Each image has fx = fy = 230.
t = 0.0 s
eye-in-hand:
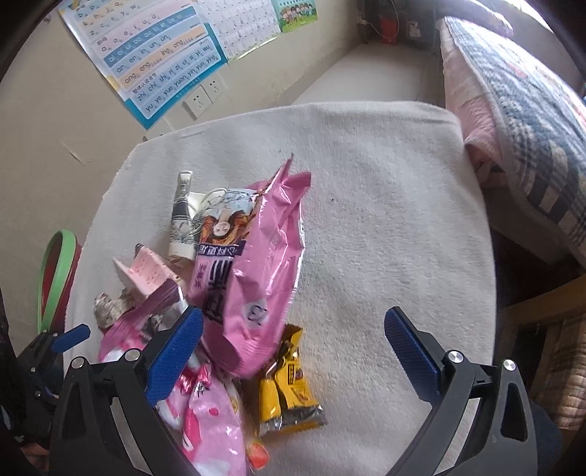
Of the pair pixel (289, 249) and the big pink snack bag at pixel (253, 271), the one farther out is pixel (289, 249).
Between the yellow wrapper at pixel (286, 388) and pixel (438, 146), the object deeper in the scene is pixel (438, 146).
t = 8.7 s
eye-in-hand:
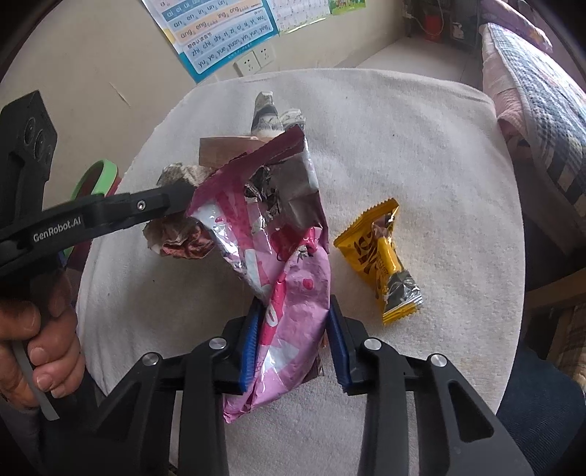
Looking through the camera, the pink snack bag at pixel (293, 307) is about 0.097 metres away.
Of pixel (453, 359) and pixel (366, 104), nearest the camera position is pixel (453, 359).
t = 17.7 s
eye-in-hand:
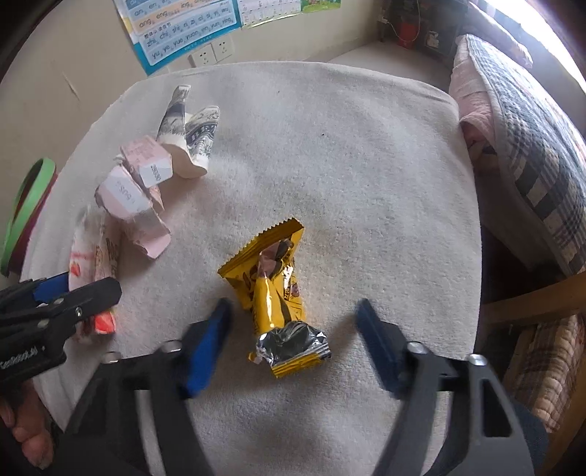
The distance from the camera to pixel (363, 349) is 0.112 metres.
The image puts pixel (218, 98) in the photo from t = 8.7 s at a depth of 0.296 metres.
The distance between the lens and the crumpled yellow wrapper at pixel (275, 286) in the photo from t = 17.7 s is 0.094 metres.
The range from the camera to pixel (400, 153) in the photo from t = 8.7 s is 0.176 metres.
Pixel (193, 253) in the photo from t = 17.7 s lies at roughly 0.137 metres from the camera.
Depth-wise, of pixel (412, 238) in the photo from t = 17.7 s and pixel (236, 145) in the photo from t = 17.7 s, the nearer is pixel (412, 238) in the photo from t = 17.7 s.
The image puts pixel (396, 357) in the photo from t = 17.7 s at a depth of 0.070 metres.
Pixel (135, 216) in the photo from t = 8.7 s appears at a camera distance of 0.104 metres.
